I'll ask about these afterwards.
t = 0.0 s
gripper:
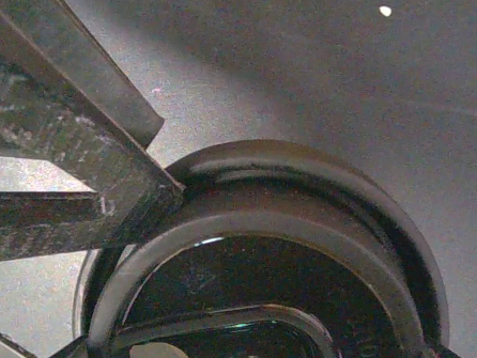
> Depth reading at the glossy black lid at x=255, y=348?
84 mm.
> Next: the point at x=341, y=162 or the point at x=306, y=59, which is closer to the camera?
The point at x=341, y=162.
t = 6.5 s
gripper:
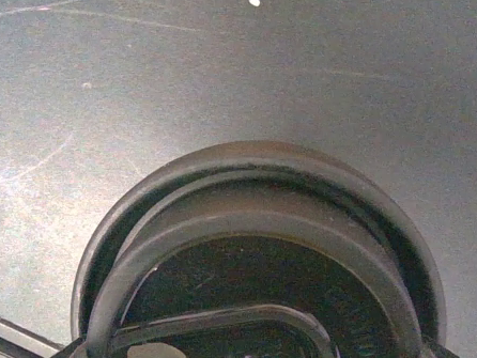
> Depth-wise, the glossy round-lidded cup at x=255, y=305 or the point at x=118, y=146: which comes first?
The glossy round-lidded cup at x=255, y=305.
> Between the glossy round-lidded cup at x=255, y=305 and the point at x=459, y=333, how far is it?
214 mm.
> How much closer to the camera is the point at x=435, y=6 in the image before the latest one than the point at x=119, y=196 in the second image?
64 mm.
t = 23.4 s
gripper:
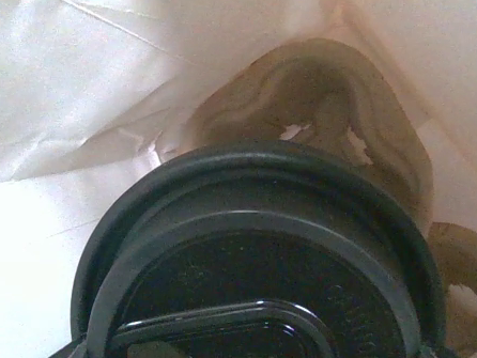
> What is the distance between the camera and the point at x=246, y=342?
84 mm.
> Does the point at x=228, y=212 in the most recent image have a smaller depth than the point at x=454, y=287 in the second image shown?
Yes.
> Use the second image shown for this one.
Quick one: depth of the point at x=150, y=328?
83 mm.
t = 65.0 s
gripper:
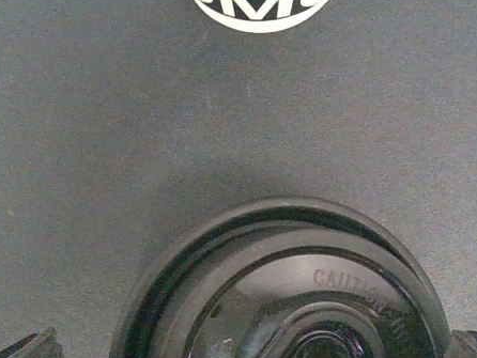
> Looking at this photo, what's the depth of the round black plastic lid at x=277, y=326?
96 mm.
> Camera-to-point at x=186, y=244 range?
112 mm.
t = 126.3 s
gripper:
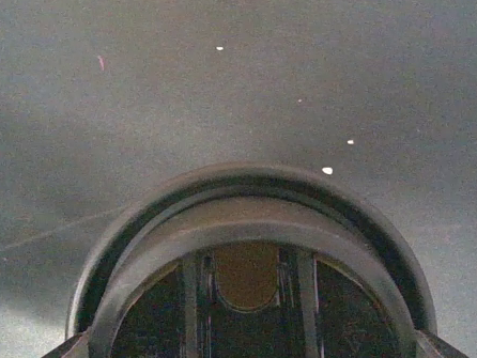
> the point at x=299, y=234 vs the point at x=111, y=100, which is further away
The point at x=111, y=100.
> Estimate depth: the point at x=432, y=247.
200 mm.
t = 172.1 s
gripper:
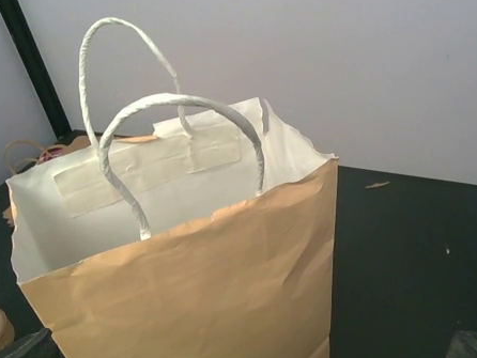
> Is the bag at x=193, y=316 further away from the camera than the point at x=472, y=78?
No.
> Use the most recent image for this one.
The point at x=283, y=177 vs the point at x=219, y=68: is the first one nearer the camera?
Yes.
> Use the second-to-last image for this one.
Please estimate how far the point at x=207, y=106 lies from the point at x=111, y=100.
50 mm.
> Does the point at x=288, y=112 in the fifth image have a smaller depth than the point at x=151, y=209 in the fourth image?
No.
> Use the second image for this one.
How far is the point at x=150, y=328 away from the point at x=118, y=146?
164 mm.
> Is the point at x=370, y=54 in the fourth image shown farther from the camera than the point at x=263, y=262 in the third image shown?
Yes.
